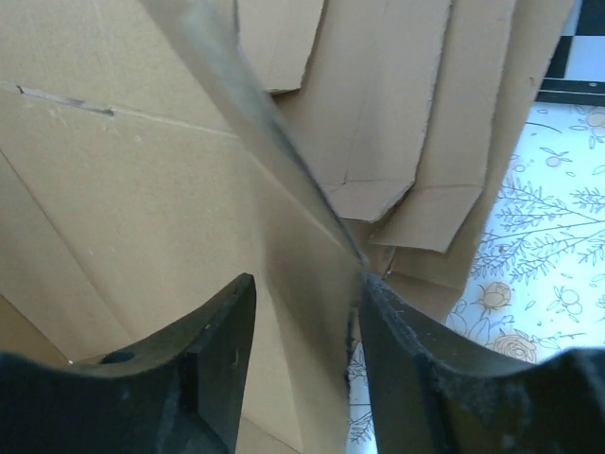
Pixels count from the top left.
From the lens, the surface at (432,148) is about 28.4 cm away.
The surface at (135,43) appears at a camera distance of 13.0 cm.
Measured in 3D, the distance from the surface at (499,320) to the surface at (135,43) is 26.6 cm.
